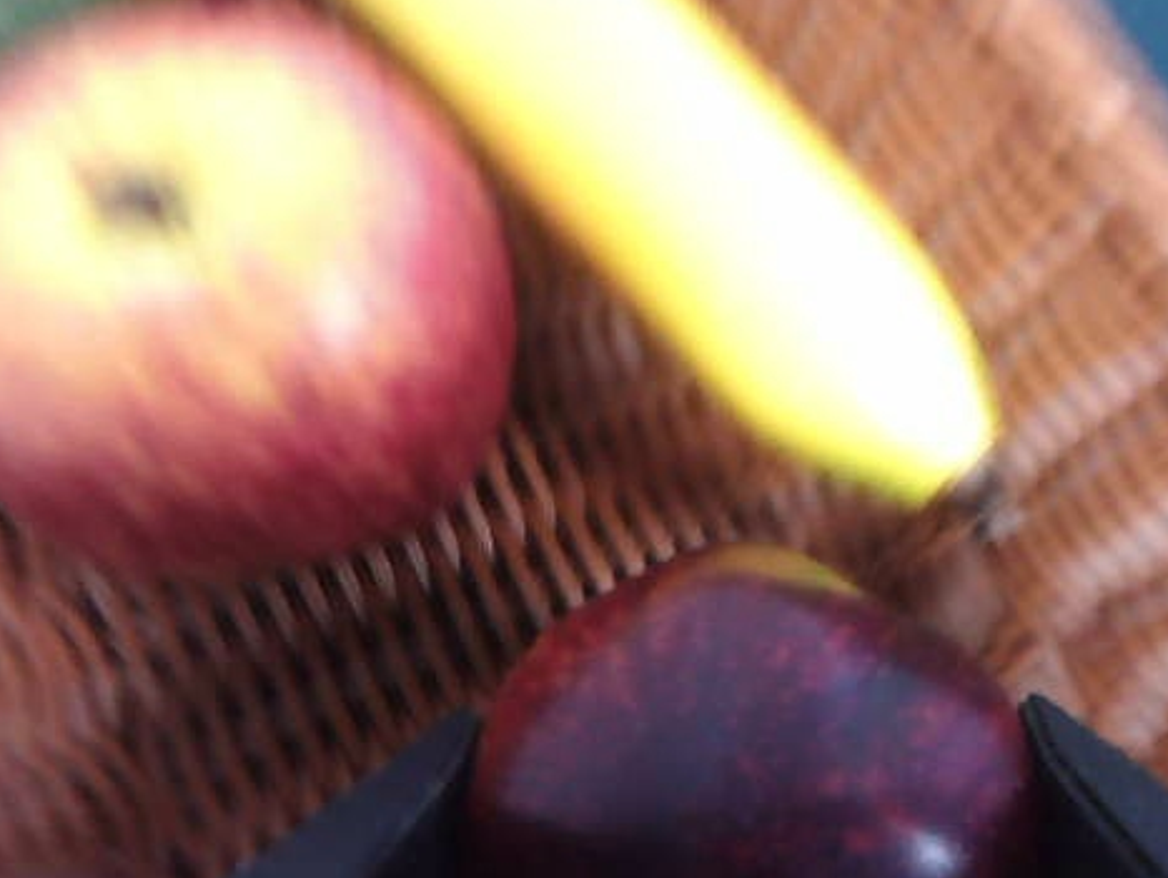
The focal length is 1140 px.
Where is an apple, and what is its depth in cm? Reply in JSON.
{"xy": [201, 274], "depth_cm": 11.9}
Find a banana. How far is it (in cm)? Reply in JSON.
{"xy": [662, 159], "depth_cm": 15.7}
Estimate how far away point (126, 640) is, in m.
0.17
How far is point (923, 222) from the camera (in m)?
0.18
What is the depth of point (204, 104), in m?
0.12
